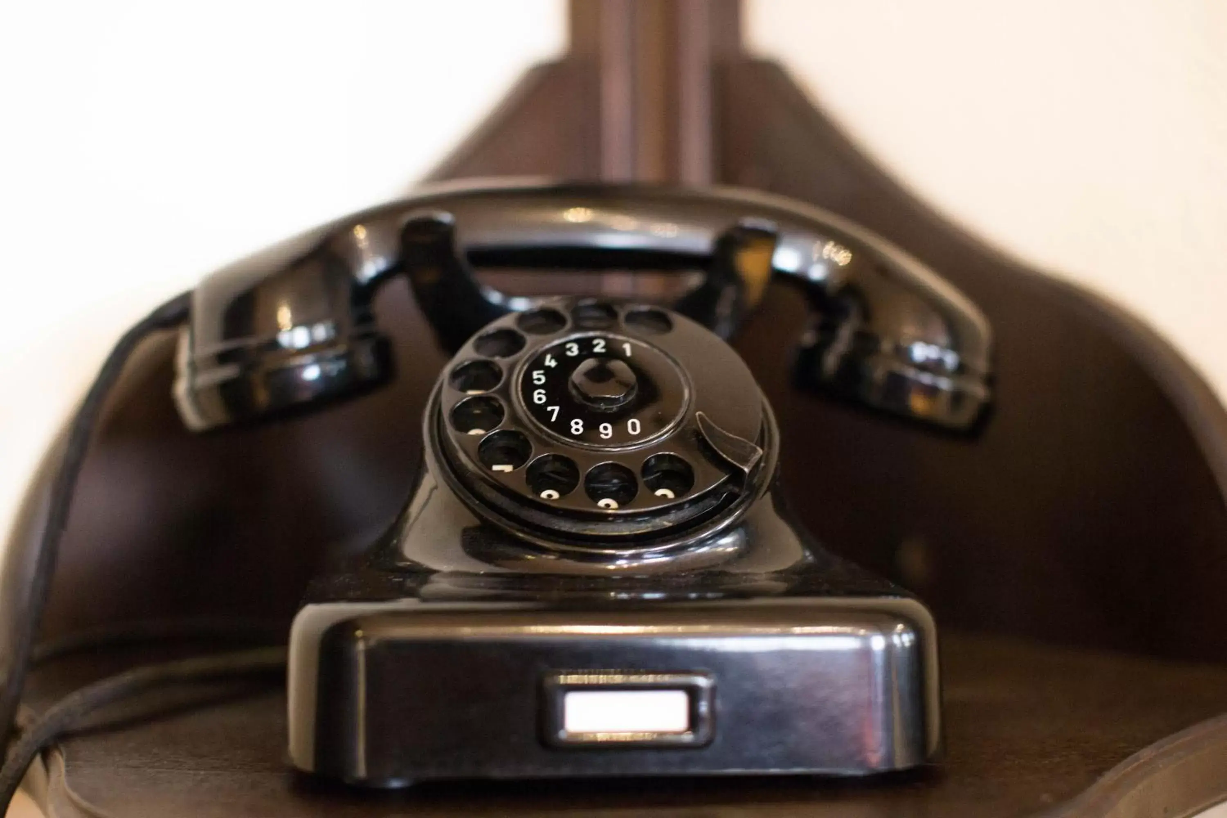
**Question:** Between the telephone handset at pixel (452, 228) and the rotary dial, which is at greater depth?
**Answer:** the telephone handset

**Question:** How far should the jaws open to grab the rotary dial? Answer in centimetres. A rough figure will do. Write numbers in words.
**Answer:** eight centimetres

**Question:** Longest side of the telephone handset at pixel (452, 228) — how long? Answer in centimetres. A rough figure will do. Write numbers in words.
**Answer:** twenty-two centimetres

